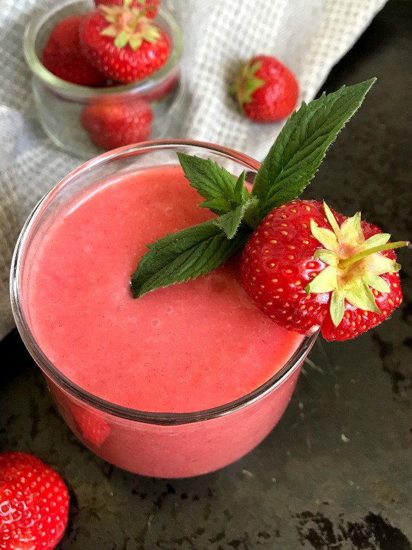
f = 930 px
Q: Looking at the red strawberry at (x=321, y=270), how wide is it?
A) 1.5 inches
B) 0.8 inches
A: A
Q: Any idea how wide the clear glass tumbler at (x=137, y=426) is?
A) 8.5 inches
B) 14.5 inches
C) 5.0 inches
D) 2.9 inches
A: D
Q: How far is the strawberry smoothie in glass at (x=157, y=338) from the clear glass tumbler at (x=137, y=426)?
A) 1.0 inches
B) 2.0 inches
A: A
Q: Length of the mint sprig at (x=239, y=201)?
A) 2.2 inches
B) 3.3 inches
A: B
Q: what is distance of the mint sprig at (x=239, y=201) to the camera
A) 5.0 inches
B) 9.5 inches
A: B
